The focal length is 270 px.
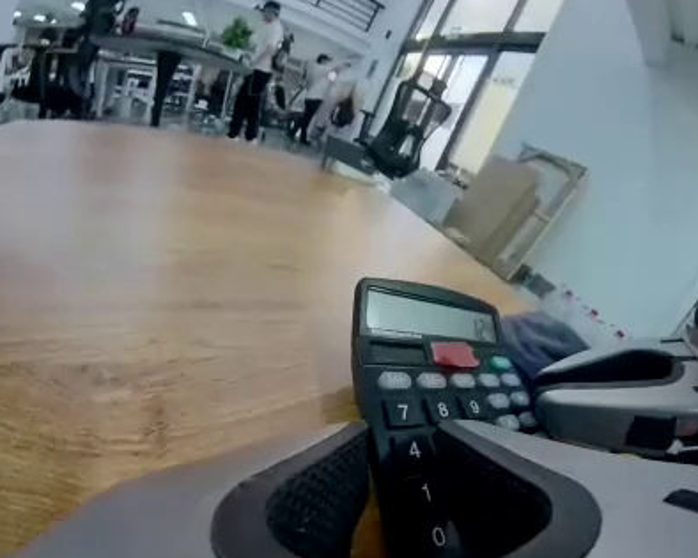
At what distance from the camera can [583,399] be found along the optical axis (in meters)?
0.09

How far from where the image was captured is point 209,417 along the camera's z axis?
4.40 inches

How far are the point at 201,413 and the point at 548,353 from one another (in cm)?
24.6

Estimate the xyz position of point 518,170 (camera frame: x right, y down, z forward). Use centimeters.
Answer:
(153.5, -103.9, 207.5)

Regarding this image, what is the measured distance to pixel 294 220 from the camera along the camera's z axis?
13.32 inches

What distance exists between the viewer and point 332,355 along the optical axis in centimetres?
17.0

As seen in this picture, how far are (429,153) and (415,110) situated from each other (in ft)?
6.75

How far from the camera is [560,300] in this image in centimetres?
165.1

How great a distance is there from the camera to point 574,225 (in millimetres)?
1726

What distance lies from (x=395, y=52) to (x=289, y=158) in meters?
5.54

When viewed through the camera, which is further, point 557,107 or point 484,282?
point 557,107

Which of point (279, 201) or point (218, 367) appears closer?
point (218, 367)

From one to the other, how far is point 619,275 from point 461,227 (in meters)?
1.45

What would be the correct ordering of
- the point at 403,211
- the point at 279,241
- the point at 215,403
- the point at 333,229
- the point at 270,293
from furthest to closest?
the point at 403,211, the point at 333,229, the point at 279,241, the point at 270,293, the point at 215,403

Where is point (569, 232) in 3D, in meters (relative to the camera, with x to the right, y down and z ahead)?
(1.836, -0.415, 1.767)

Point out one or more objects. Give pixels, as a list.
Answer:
- key rows (426, 450)

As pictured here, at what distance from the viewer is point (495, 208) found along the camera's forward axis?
7.162ft

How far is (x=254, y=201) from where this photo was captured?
0.35 m
